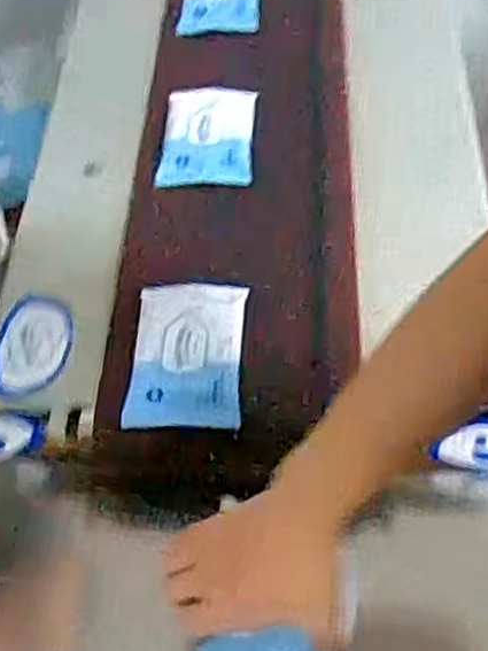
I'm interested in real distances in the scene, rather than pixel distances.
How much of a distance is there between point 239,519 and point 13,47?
1.191 metres

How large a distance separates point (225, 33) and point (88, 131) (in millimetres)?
252

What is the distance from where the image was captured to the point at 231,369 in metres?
0.656

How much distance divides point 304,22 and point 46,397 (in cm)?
70.6

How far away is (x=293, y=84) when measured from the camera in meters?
1.188

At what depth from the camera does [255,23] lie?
3.496ft

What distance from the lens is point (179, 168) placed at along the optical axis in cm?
83.7

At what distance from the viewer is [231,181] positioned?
0.830m

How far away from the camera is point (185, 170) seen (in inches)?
32.93

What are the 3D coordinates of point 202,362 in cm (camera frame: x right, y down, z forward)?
(-3.3, 2.9, 66.3)

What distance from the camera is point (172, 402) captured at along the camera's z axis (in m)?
0.639

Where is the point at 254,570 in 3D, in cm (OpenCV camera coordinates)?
(0.6, 16.2, 55.5)

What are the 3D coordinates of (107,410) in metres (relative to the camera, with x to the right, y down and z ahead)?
(-0.109, 0.068, 0.666)

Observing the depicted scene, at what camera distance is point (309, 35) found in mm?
1173

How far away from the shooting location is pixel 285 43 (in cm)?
114.0

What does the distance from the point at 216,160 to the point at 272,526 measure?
0.413 metres
